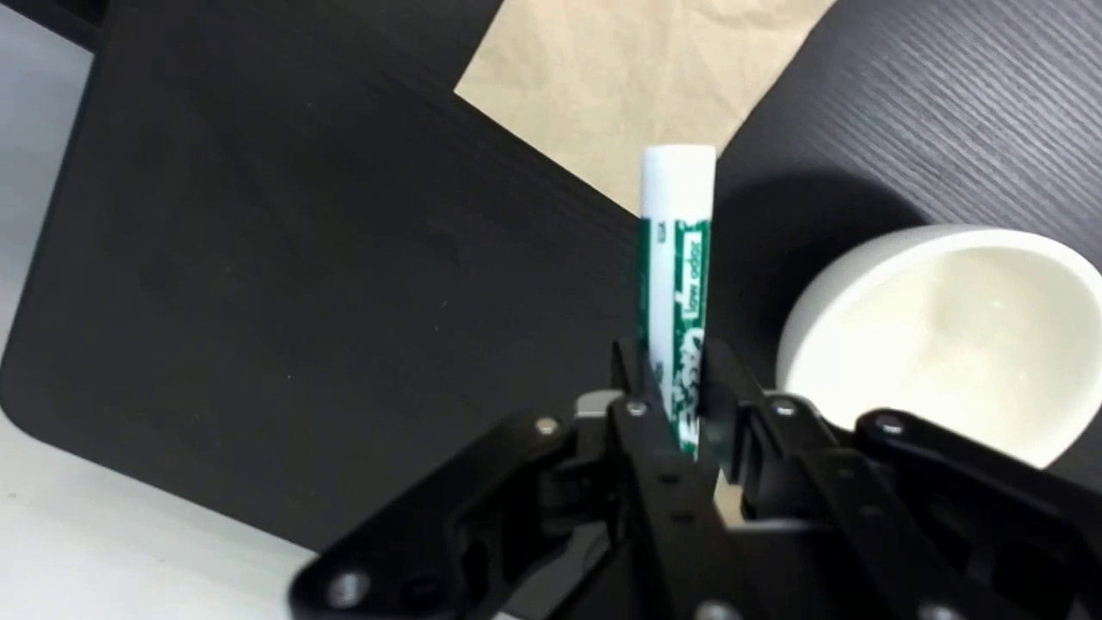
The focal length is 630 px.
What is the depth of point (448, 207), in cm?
27.4
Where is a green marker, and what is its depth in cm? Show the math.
Pixel: (678, 164)
Endpoints: (639, 297), (705, 302)
Span in the image = sqrt((705 - 639)**2 + (302 - 297)**2) = 66 px
True span ~ 1.6 cm
Depth = focal length * true span / span in the image = 630 * 1.6 / 66 = 15.3 cm
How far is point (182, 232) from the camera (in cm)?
27.5
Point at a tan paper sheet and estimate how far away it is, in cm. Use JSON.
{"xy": [606, 76], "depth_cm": 25.1}
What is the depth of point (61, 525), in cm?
39.5
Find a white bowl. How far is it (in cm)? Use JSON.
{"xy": [943, 328], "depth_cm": 29.6}
